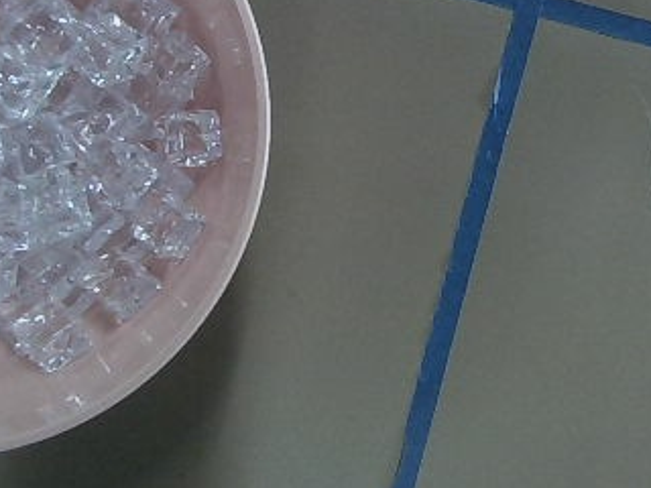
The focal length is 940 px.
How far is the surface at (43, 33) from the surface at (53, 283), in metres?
0.090 meters
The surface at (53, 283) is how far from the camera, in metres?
0.341 meters
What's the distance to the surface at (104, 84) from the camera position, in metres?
0.336 meters
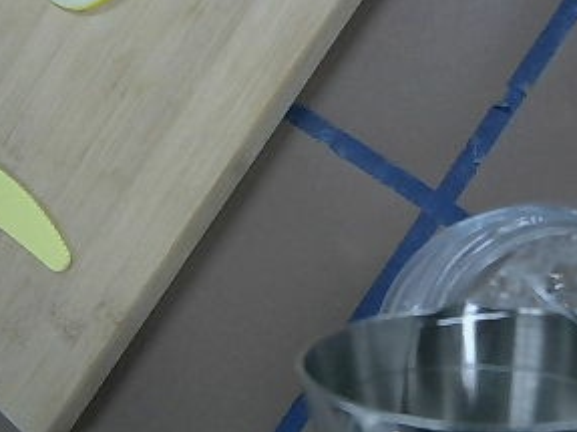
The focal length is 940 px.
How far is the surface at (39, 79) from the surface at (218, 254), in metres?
0.124 meters
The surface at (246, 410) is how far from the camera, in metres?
0.411 meters
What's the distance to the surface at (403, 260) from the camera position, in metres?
0.391 meters
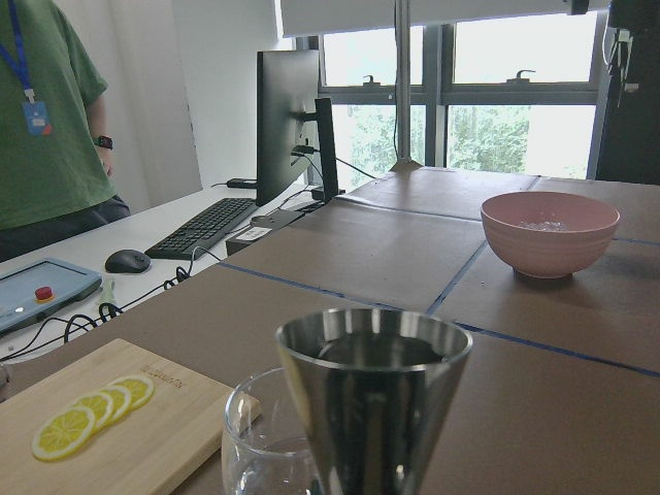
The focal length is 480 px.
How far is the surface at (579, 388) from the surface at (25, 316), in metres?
0.889 meters
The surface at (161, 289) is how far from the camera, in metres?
0.991 meters
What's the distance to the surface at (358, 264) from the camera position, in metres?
0.822 meters
